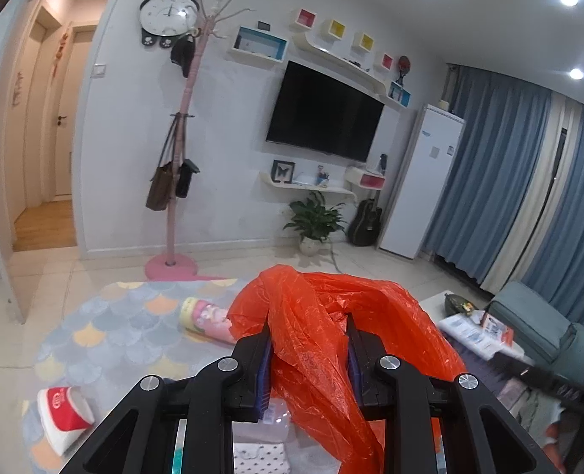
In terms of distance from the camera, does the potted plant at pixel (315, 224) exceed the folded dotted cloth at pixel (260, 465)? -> yes
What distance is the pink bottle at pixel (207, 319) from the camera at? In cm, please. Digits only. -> 35
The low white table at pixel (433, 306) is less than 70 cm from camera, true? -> no
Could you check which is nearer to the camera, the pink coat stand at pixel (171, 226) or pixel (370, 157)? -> pink coat stand at pixel (171, 226)
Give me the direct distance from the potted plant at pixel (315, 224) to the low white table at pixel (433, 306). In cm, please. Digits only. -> 119
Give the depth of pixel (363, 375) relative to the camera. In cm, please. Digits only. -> 7
